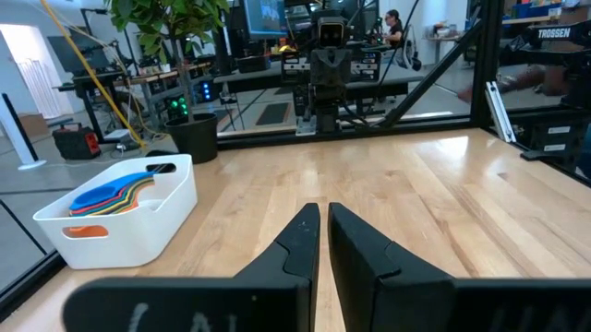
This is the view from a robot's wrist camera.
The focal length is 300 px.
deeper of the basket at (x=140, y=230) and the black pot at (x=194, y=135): the black pot
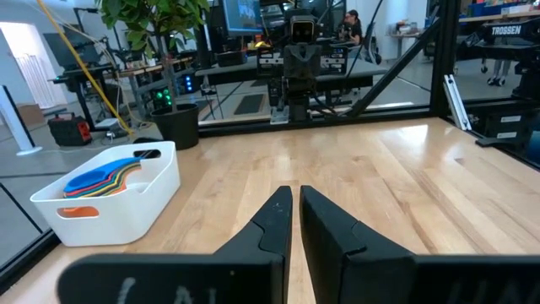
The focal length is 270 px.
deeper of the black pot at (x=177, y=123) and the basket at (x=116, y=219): the black pot
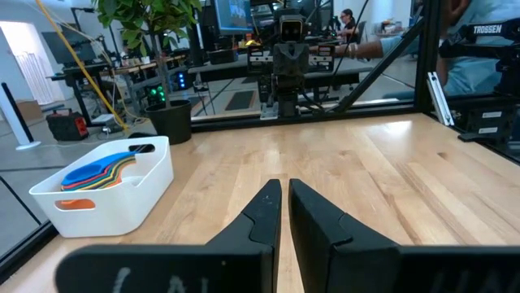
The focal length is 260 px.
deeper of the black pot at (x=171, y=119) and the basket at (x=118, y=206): the black pot
